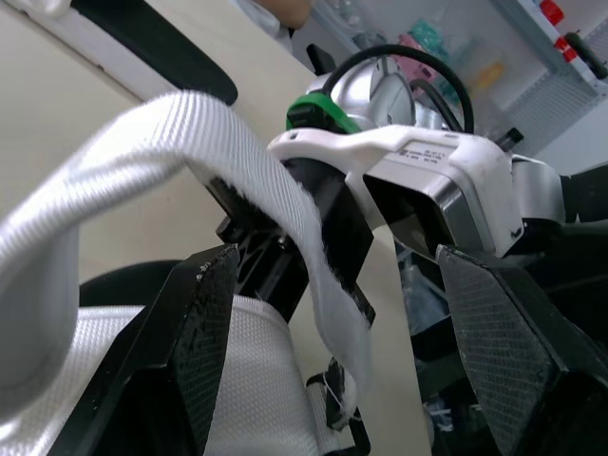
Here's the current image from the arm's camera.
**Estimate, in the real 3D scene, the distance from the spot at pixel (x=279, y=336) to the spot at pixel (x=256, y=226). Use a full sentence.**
Going straight from the spot at pixel (x=279, y=336) to the spot at pixel (x=256, y=226) covers 4.7 centimeters.

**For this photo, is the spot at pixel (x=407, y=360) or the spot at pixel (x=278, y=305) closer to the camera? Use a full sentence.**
Between the spot at pixel (x=407, y=360) and the spot at pixel (x=278, y=305), the one closer to the camera is the spot at pixel (x=278, y=305).

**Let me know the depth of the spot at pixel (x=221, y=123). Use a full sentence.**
From the look of it, the spot at pixel (x=221, y=123) is 7.0 centimeters from the camera.

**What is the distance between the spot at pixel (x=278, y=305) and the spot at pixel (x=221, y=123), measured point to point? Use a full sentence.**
Going straight from the spot at pixel (x=278, y=305) to the spot at pixel (x=221, y=123) covers 8.3 centimeters.

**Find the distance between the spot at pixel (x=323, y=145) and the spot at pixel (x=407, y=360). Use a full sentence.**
Going straight from the spot at pixel (x=323, y=145) to the spot at pixel (x=407, y=360) covers 18.8 centimeters.

